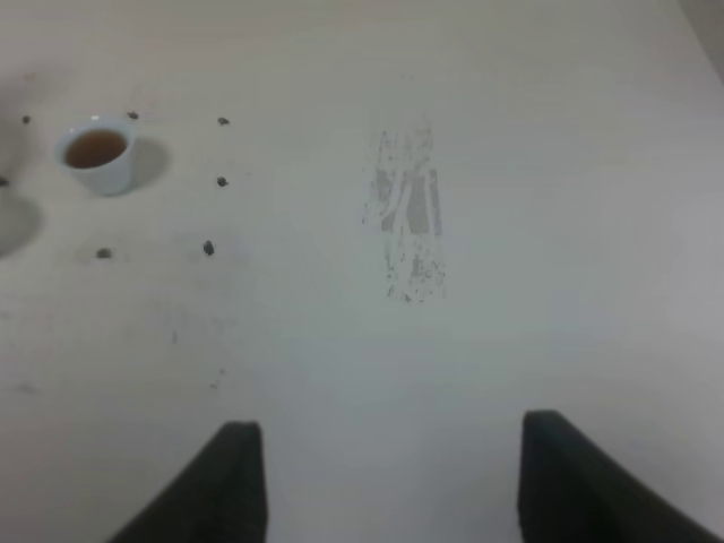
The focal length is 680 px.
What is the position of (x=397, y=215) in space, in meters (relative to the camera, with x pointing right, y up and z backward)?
(0.027, 0.043, -0.486)

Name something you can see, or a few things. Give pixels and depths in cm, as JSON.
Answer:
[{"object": "table", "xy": [508, 170], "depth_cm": 51.2}]

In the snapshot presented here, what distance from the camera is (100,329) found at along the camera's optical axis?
0.43 metres

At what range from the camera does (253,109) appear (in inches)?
22.14

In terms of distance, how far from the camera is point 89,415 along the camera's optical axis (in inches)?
15.55

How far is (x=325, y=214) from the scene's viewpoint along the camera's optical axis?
489 millimetres

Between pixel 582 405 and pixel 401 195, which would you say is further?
pixel 401 195

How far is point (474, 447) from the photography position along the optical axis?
1.241 ft

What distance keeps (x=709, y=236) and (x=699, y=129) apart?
0.367ft

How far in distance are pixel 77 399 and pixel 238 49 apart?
0.35 metres

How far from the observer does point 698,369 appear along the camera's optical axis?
1.332ft

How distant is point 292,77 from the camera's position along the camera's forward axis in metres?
0.59

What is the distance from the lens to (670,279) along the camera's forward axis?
1.463 ft

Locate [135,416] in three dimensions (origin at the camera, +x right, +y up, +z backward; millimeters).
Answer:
(-129, -81, -394)

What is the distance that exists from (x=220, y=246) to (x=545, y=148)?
257 millimetres

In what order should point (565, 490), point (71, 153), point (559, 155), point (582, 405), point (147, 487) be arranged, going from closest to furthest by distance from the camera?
point (565, 490) → point (147, 487) → point (582, 405) → point (71, 153) → point (559, 155)

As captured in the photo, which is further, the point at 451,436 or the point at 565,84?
the point at 565,84

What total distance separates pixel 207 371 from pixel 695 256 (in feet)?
1.07
